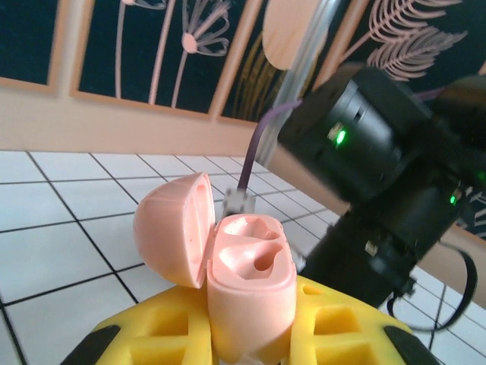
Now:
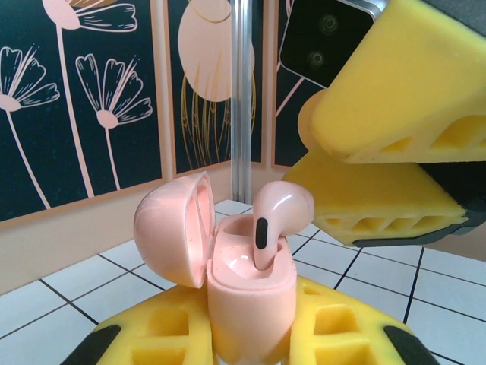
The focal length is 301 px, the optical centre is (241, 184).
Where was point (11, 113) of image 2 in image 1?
[126, 6]
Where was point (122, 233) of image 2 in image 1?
[162, 145]
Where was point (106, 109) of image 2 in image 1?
[192, 34]
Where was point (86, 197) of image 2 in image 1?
[146, 102]
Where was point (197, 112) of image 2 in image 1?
[257, 69]
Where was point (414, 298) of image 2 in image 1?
hidden
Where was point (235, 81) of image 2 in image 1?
[299, 57]
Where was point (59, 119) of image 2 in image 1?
[156, 26]
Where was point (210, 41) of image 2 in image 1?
[294, 12]
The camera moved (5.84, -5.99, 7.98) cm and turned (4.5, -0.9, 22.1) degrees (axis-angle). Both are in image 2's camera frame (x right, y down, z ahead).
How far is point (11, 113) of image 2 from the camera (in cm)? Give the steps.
Match in image 1: (126, 6)
Lens distortion: small
Without the rotation = (126, 6) rotated by (-4.5, 0.9, -22.1) degrees = (84, 89)
Shift in x = 84 - 11 = 73 px
Pixels from centre = 84 - 241 = -157 px
Depth = (focal length × move right - pixels from centre × move ahead) / shift = (301 × 5.84 - (-157) × 7.98) / 73 = (1757.84 - (-1252.86)) / 73 = 3010.7 / 73 = 41.2 cm
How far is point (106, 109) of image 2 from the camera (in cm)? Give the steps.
Match in image 1: (192, 34)
Lens distortion: small
Without the rotation = (192, 34) rotated by (-4.5, 0.9, -22.1) degrees = (152, 90)
Shift in x = 152 - 106 = 46 px
Pixels from centre = 152 - 241 = -89 px
Depth = (focal length × move right - pixels from centre × move ahead) / shift = (301 × 5.84 - (-89) × 7.98) / 46 = (1757.84 - (-710.22)) / 46 = 2468.06 / 46 = 53.7 cm
